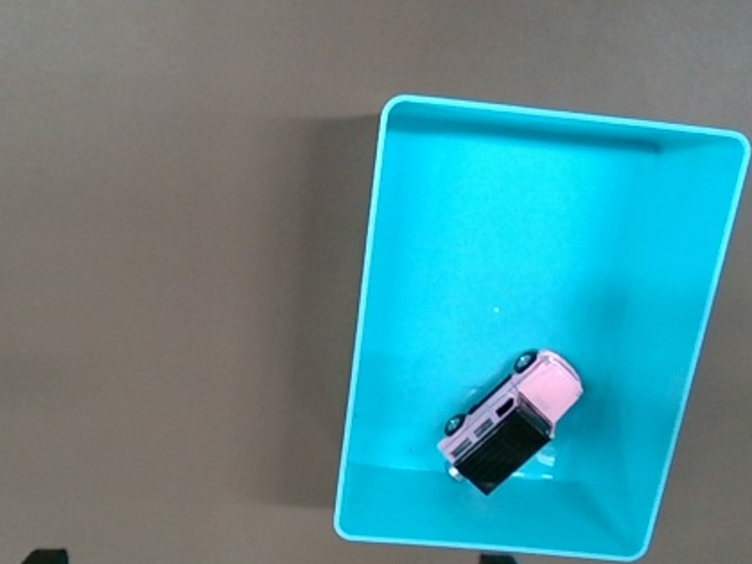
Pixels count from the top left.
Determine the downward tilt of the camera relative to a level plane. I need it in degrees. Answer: 77
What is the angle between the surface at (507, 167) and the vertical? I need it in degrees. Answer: 90
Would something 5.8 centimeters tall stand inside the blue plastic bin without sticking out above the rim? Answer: yes
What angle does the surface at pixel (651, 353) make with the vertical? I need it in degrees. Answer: 7
